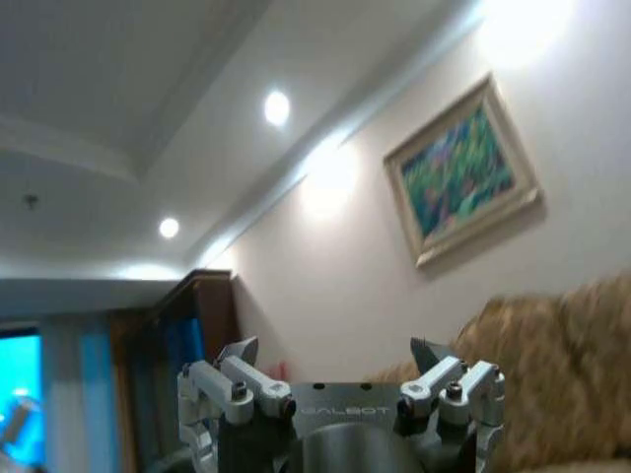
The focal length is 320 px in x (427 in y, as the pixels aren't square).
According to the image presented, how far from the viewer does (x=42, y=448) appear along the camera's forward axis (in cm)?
311.5

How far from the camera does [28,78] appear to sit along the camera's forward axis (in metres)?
1.821

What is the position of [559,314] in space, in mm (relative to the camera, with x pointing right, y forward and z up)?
(1185, 1556, -269)

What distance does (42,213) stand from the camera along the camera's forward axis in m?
2.486

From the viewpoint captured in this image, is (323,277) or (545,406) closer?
(545,406)

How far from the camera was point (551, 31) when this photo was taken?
189.2cm

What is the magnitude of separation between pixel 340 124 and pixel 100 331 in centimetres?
335.4

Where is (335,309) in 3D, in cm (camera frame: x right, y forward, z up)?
(14.2, 261.1, -41.5)

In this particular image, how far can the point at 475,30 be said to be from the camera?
2.139 meters

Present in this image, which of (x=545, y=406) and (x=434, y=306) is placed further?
(x=434, y=306)

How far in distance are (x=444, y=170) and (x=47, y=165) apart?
268.6 cm

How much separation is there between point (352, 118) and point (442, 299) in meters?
1.282

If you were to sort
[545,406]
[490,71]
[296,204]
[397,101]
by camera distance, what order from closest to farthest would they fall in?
1. [545,406]
2. [490,71]
3. [397,101]
4. [296,204]

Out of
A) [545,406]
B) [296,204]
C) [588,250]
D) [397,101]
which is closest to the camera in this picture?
[545,406]

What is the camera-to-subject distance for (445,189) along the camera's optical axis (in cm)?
218.5

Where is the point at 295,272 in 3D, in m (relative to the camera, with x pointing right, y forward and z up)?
(-0.207, 2.889, -0.206)

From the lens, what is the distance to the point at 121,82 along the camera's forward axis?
6.648 feet

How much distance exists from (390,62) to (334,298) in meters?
1.451

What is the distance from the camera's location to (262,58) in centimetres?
209.6

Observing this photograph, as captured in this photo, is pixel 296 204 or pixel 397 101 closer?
pixel 397 101

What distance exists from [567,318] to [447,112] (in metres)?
1.184

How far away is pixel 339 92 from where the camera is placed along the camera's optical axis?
258.7 cm

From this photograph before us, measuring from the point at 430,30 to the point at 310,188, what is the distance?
1311 millimetres
